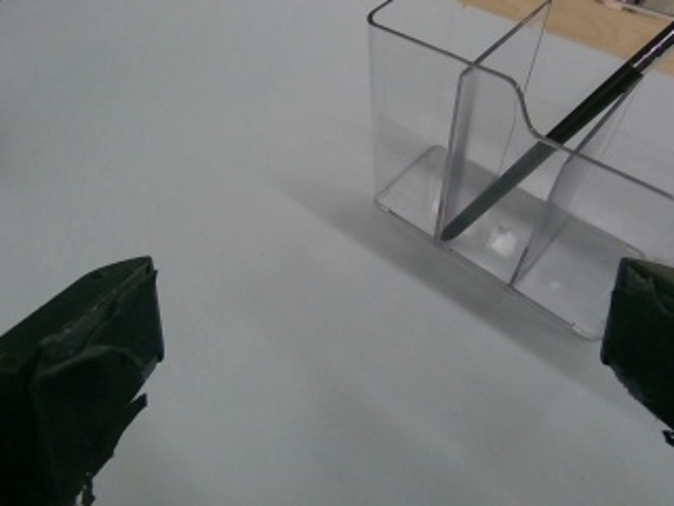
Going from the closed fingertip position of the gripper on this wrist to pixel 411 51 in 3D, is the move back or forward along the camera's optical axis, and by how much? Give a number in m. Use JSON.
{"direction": "forward", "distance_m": 0.044}

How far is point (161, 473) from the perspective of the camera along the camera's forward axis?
0.179 m

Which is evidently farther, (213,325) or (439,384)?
(213,325)

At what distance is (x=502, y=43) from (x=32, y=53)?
372mm

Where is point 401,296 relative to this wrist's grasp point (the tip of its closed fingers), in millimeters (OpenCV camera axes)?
(21, 14, 102)

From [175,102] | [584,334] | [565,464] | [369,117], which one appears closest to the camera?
[565,464]

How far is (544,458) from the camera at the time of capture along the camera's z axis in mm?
171

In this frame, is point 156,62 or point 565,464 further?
point 156,62

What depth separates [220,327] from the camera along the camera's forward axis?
0.213 metres

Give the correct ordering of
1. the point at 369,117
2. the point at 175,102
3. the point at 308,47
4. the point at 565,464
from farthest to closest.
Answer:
the point at 308,47, the point at 175,102, the point at 369,117, the point at 565,464

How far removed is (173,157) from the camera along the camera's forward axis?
0.281 m

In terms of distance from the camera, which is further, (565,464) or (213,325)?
(213,325)

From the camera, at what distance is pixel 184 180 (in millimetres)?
269

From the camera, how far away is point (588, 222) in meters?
0.150

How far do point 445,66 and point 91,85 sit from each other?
288 mm

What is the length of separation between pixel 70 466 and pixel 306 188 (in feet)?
0.674

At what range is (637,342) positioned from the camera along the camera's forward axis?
80 mm

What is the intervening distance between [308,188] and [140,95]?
6.18 inches

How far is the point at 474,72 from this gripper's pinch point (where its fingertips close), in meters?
0.078

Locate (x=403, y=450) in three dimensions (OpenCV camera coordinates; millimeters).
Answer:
(26, 76, 177)

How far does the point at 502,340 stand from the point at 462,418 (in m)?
0.039

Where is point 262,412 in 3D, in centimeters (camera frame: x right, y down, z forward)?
(-3.1, 6.6, 18.9)

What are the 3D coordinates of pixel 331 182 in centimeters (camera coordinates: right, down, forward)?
(-0.3, -4.0, 25.8)

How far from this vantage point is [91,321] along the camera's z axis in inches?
2.69

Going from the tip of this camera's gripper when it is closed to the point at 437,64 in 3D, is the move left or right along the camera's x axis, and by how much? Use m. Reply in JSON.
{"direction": "right", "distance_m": 0.025}

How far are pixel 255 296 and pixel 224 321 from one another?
1.9 cm

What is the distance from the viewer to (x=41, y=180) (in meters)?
0.280
